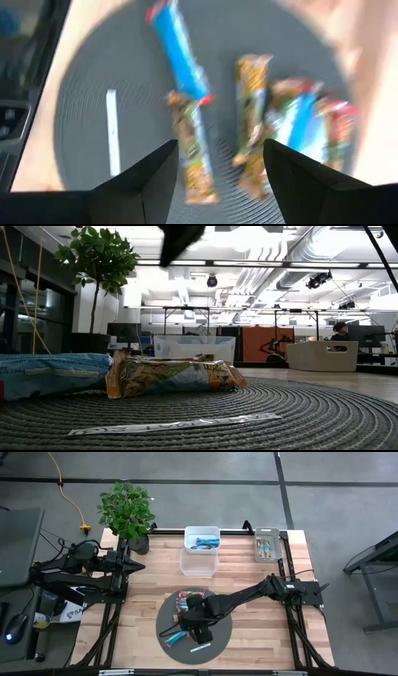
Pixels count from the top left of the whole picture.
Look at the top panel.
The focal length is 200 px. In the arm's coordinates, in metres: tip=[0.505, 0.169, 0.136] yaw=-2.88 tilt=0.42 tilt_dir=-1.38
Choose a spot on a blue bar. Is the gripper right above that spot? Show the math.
Blue bar: pixel (180, 56)
Going straight down, the gripper lands at: (207, 133)
Error right in the picture ≈ -0.030 m
Error up in the picture ≈ 0.085 m
Picture right, in the arm's axes = (cos(yaw), sin(yaw)) = (cos(-2.88), sin(-2.88)) = (-0.966, -0.259)
Picture up, in the arm's axes = (-sin(yaw), cos(yaw)) = (0.259, -0.966)
Move = error right × picture right + error up × picture up = -0.030 × (-0.966, -0.259) + 0.085 × (0.259, -0.966) = (0.051, -0.074) m
New position = tip + move = (0.505, 0.169) + (0.051, -0.074) = (0.556, 0.095) m
Length of the move = √(0.051² + (-0.074)²) = 0.090 m
Lined up (within 0.02 m)? 0.090 ≥ 0.02, so no
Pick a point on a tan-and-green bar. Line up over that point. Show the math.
Tan-and-green bar: pixel (194, 152)
Going straight down, the gripper lands at: (207, 133)
Error right in the picture ≈ -0.015 m
Error up in the picture ≈ -0.019 m
Picture right, in the arm's axes = (cos(yaw), sin(yaw)) = (cos(-2.88), sin(-2.88)) = (-0.966, -0.259)
Picture up, in the arm's axes = (-sin(yaw), cos(yaw)) = (0.259, -0.966)
Move = error right × picture right + error up × picture up = -0.015 × (-0.966, -0.259) + (-0.019) × (0.259, -0.966) = (0.010, 0.022) m
New position = tip + move = (0.505, 0.169) + (0.010, 0.022) = (0.515, 0.191) m
Length of the move = √(0.010² + 0.022²) = 0.024 m
Already lined up (within 0.02 m)? 0.024 ≥ 0.02, so no
